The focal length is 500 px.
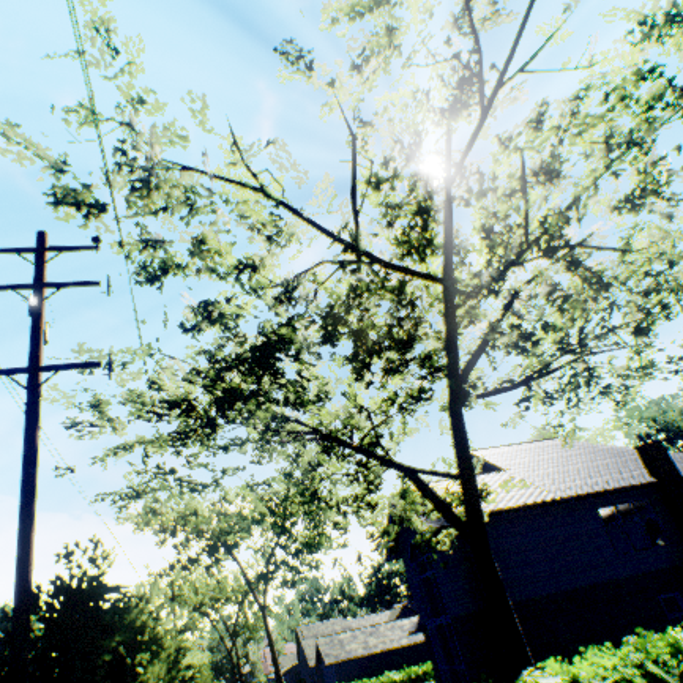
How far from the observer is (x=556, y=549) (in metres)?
20.2

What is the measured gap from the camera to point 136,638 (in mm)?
8288

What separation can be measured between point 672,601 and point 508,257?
726 inches

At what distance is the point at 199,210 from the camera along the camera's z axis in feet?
34.5

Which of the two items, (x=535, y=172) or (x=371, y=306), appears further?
(x=371, y=306)

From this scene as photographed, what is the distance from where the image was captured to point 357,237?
30.6 ft

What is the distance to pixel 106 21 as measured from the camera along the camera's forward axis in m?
8.13

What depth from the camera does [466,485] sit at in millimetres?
11262

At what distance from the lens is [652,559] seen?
20.9 m

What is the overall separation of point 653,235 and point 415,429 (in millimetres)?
8185

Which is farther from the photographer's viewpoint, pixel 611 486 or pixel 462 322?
pixel 611 486

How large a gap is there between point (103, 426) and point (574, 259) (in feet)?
40.1

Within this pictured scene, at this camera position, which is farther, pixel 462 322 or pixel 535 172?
pixel 462 322

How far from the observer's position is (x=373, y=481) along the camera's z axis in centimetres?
1501

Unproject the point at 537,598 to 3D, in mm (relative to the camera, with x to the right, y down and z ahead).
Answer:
(7415, 9863, 18899)

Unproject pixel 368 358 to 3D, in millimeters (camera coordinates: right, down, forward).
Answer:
(608, 467, 12312)

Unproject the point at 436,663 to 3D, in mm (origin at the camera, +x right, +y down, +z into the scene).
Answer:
(3967, 13645, 20410)

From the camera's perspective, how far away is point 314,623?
2269 inches

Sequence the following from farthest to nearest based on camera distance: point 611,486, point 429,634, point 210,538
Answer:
point 210,538 → point 611,486 → point 429,634

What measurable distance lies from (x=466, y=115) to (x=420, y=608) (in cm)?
1971

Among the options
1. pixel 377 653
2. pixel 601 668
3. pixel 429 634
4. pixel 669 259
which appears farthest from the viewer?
pixel 377 653

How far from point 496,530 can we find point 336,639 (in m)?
33.9

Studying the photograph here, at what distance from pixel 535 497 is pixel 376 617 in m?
56.9
